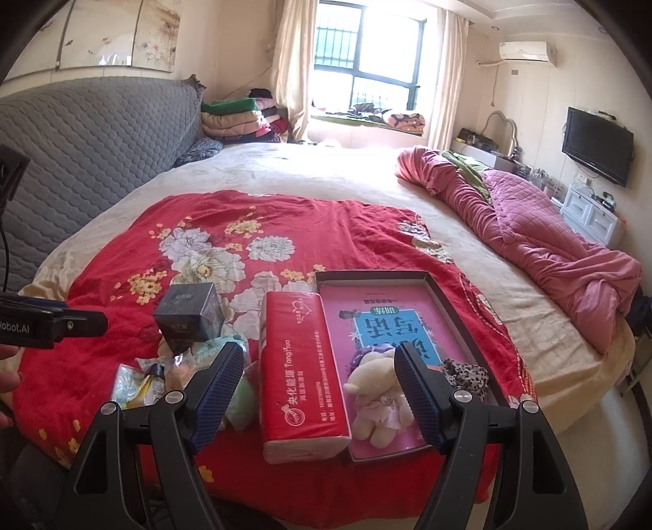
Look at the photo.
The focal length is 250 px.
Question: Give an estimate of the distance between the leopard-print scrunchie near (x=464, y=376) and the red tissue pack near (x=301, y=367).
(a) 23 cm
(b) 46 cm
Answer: a

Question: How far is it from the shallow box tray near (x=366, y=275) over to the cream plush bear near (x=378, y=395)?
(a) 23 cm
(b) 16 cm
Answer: a

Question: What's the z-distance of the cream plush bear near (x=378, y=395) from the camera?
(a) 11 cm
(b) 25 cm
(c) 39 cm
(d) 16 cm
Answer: b

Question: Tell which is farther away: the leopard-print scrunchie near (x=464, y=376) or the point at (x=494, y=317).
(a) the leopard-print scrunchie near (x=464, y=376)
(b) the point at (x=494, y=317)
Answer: b

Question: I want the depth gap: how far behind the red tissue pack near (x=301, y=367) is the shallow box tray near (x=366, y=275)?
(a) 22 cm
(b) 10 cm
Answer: a

